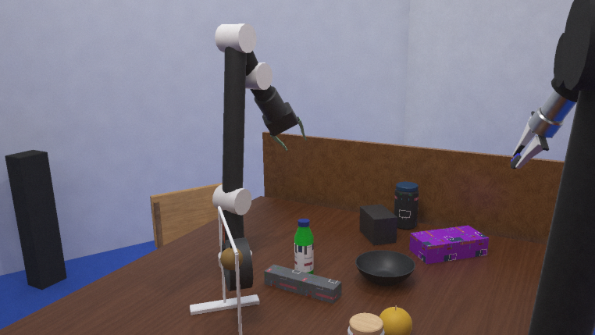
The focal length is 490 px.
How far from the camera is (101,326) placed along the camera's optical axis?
108.2 cm

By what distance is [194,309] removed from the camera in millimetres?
1120

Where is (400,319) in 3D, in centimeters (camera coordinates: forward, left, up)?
(98.3, -21.0, -30.9)

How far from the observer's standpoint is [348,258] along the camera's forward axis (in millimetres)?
1391

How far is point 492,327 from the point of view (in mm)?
1049

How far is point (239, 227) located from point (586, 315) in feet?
2.887

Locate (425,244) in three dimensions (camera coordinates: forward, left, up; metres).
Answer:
(1.342, -0.354, -0.215)

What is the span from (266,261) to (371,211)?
368 mm

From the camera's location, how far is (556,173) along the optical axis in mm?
1439

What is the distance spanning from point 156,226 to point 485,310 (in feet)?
5.239

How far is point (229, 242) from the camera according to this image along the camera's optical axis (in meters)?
1.036

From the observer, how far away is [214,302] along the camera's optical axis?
1148 millimetres

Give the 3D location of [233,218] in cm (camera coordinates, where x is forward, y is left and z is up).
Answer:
(130.1, 16.9, -13.5)

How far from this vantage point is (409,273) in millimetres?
1200

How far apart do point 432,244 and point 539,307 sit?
27.38 inches

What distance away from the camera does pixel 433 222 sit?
1664 mm
